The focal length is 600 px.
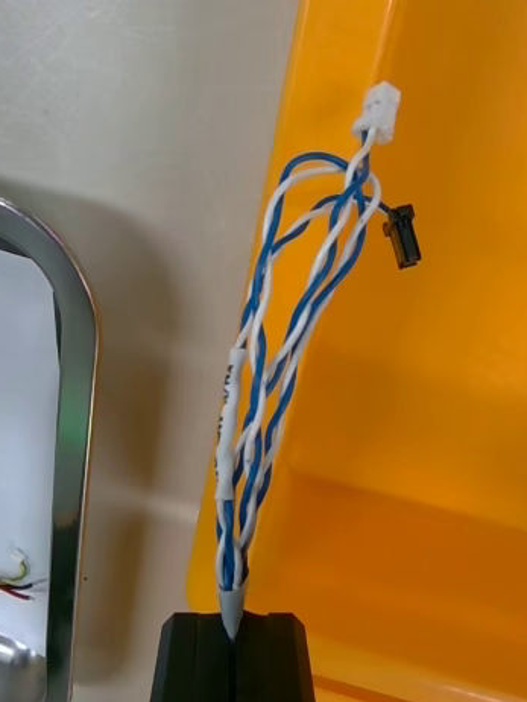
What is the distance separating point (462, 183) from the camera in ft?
0.56

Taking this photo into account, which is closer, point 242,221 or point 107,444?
point 242,221

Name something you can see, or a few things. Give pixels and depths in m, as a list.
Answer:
- yellow bin (494, 233): 0.177 m

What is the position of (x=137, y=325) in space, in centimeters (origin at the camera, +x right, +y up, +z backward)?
(-4.5, 0.9, -21.1)

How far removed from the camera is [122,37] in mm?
169

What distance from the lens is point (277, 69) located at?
0.547 feet

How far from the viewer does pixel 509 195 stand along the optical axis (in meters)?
0.17

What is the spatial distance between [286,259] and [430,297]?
0.270 feet

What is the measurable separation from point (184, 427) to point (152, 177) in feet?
0.31

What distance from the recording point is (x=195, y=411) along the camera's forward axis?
0.732 ft

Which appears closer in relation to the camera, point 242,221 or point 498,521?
point 242,221

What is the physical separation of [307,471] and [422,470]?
0.04 m

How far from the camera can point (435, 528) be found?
0.22 m

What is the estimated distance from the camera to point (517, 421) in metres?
0.20

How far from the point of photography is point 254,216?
0.19m

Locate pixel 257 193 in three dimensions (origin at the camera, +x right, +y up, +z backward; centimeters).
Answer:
(-0.2, 4.8, -18.3)

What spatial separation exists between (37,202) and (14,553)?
0.16 m

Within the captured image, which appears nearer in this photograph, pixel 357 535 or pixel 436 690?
pixel 436 690
